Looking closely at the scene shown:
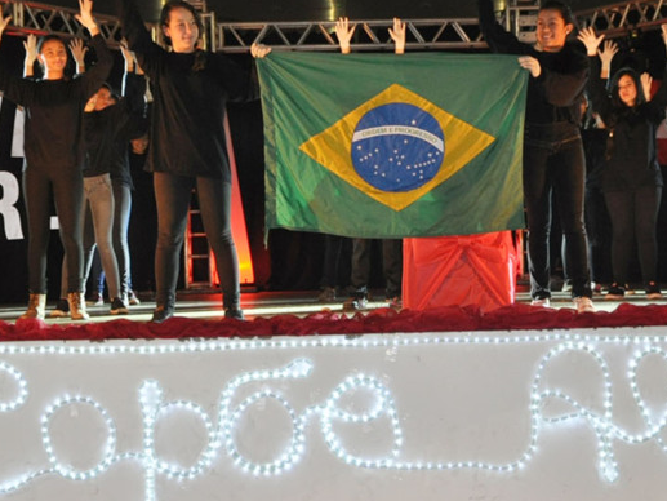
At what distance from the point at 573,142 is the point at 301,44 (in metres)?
5.95

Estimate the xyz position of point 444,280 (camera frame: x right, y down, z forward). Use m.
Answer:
(0.59, 0.16, 5.57)

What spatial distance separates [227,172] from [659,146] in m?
7.78

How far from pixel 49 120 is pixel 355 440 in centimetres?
290

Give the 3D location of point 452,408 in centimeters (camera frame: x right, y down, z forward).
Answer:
(37, 50, 329)

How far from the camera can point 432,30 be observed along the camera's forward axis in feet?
44.7

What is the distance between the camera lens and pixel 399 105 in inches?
188

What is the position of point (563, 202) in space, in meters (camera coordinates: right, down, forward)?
(1.17, -0.25, 5.31)

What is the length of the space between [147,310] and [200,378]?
3.69m

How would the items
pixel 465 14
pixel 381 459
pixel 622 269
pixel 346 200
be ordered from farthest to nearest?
pixel 465 14, pixel 622 269, pixel 346 200, pixel 381 459

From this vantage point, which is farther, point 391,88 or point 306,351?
point 391,88

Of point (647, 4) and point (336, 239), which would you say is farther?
point (647, 4)

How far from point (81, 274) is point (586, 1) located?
1123 centimetres

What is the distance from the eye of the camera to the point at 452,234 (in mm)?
4889

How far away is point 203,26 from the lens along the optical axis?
32.7ft

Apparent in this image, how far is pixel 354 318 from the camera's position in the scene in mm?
3548

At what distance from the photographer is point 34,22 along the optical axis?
10178mm

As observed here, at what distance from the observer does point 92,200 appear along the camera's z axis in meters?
6.86

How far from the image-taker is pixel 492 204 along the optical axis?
193 inches

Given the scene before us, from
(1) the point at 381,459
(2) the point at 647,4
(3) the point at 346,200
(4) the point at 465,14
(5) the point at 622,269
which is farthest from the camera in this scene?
(4) the point at 465,14

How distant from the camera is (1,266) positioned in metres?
10.0

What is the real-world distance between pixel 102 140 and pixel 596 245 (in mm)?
5128

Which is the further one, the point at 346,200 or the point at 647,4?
the point at 647,4
